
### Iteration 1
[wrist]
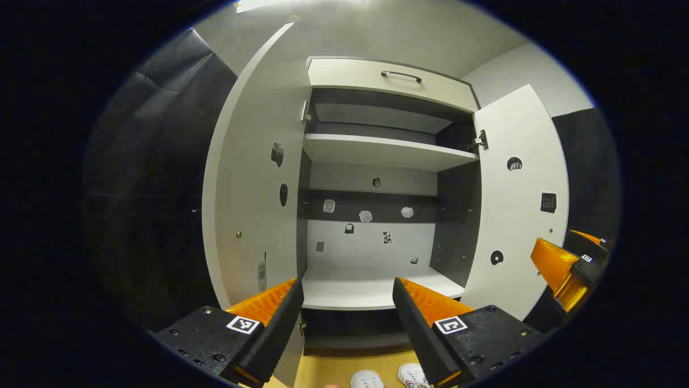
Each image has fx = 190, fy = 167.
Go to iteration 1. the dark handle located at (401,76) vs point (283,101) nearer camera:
Point (283,101).
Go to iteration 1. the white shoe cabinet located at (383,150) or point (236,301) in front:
Point (236,301).

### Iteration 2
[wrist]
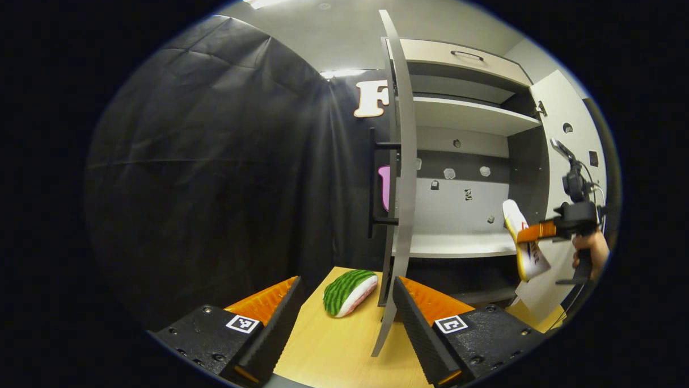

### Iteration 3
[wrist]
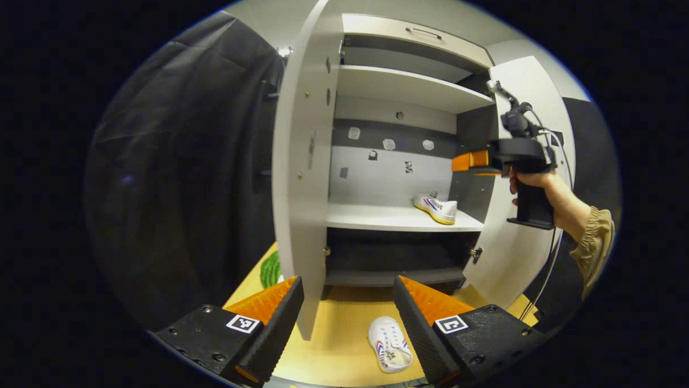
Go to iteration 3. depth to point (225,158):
61.0 centimetres.
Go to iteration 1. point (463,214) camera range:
44.4 centimetres.
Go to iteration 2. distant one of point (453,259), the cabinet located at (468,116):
Point (453,259).
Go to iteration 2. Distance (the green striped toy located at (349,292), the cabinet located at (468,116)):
81.5 centimetres.
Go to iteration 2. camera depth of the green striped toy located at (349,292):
62.3 centimetres.
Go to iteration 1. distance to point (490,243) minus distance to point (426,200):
-30.1 centimetres.
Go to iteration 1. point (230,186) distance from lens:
13.1 centimetres.
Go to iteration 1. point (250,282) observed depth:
15.3 centimetres.
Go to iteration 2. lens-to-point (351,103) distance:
95.3 centimetres.
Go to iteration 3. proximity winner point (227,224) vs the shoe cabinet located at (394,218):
The shoe cabinet located at (394,218).
